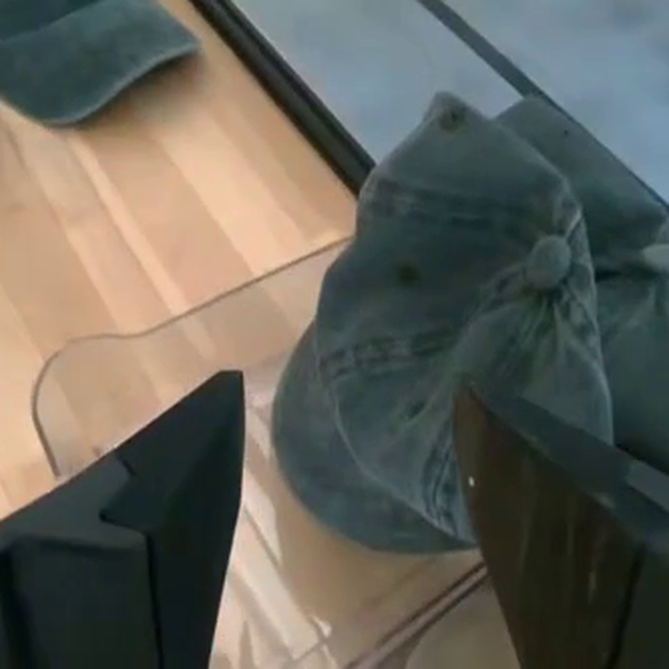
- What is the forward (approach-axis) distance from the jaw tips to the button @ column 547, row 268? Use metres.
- 0.094 m
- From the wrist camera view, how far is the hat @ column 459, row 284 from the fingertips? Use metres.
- 0.137 m
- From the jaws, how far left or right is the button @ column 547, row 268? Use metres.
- right by 0.066 m
